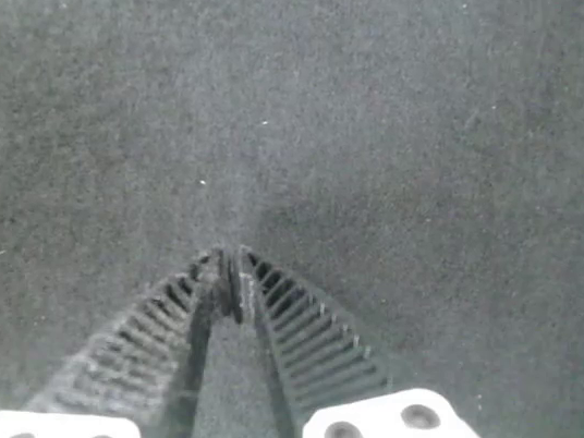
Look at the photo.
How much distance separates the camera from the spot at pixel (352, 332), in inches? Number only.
3.9
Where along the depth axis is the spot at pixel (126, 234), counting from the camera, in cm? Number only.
14.5
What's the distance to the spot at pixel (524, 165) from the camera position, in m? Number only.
0.147
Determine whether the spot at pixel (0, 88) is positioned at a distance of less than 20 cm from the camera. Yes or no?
Yes
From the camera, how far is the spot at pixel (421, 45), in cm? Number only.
14.2
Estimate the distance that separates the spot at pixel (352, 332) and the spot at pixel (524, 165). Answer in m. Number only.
0.083
